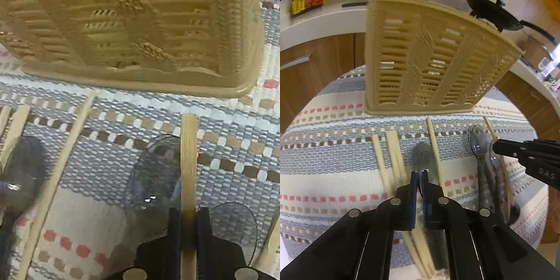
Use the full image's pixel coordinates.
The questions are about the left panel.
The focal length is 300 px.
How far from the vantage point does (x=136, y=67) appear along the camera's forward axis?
0.168 m

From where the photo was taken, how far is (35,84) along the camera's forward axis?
22.3 cm

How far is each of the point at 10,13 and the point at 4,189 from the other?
0.113 meters

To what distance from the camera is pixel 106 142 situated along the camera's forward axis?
182 millimetres

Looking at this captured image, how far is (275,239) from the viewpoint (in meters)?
0.129

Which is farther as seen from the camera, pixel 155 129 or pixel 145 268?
pixel 155 129

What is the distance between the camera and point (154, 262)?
0.086 meters

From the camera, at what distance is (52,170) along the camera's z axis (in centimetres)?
18.7

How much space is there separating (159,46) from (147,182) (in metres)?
0.072

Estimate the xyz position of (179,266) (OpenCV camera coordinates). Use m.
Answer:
(0.011, 0.039, 0.085)

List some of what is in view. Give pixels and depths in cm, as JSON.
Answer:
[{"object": "wooden chopstick", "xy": [188, 167], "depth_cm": 13.2}]

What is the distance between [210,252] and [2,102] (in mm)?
209

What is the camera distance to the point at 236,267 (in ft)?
0.267

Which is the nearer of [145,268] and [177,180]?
[145,268]

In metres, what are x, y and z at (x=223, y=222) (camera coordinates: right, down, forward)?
(0.042, 0.042, 0.142)

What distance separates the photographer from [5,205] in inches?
7.20

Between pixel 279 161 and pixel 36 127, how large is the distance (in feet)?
0.534

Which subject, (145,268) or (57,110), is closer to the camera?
(145,268)
